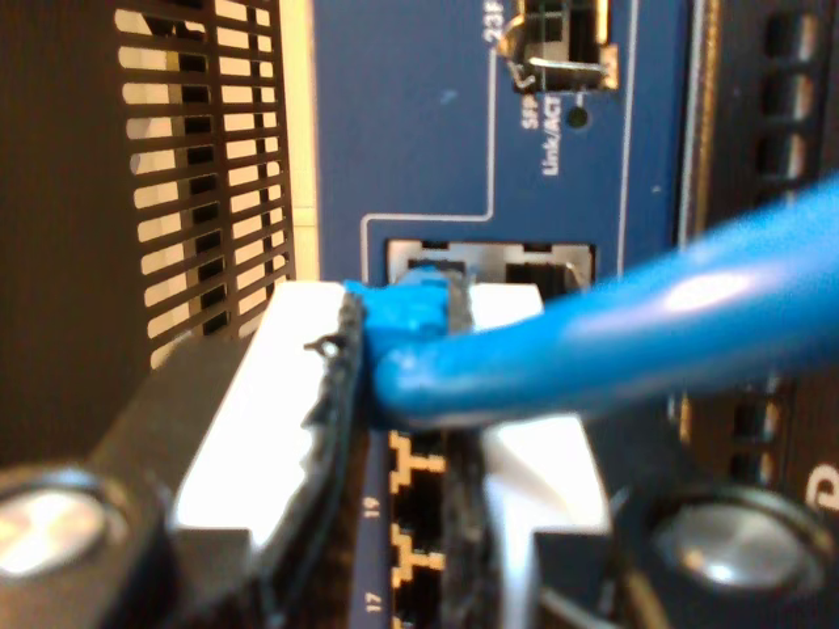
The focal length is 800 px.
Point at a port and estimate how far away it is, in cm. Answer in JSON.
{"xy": [557, 49], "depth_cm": 9.0}
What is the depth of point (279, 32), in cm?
47.2
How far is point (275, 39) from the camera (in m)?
0.47
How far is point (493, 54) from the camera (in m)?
0.09
